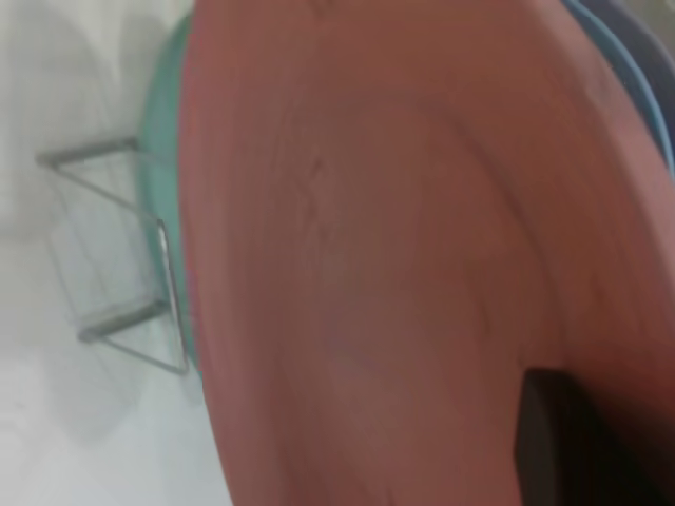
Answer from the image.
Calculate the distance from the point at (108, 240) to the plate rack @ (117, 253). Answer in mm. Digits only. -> 8
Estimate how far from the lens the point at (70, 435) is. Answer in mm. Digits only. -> 320
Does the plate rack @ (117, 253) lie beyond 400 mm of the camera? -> no
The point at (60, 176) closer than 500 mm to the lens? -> yes
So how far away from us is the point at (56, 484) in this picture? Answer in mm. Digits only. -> 320
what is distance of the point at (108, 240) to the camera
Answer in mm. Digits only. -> 316
